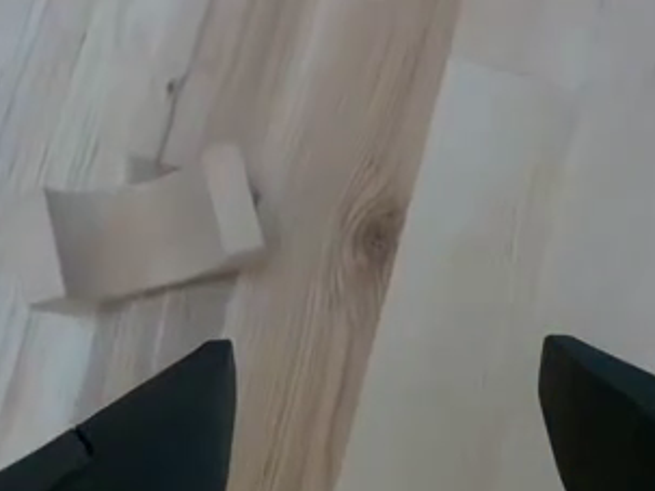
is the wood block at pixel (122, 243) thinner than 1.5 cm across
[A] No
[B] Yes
A

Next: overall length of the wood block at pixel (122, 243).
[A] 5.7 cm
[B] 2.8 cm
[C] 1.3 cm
A

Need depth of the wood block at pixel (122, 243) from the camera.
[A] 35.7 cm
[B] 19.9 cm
B

